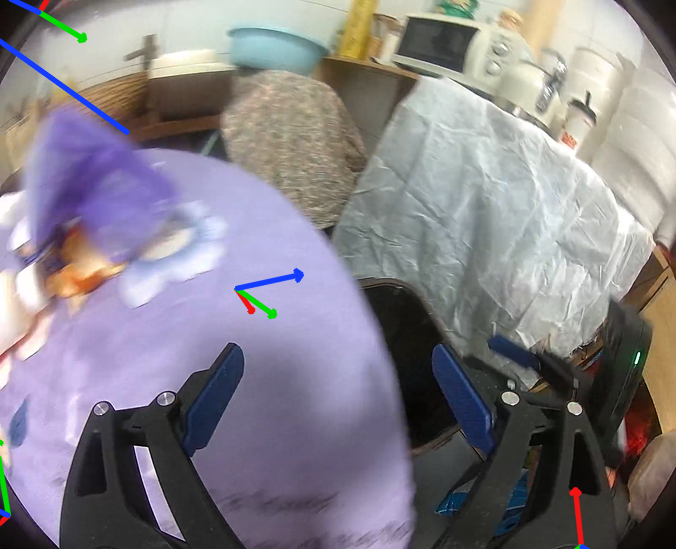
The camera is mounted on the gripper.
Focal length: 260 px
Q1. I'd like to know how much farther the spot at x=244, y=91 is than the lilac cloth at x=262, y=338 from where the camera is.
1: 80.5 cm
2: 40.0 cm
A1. 2

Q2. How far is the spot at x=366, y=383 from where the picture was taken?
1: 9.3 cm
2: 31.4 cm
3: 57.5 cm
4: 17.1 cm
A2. 4

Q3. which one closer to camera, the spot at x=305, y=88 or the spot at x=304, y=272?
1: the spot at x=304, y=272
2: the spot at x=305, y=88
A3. 1

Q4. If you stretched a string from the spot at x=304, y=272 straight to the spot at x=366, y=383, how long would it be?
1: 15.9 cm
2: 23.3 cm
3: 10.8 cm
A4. 3

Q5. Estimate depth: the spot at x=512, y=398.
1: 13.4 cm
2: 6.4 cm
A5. 2

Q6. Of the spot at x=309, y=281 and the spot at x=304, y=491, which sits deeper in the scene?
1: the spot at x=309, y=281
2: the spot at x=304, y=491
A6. 1

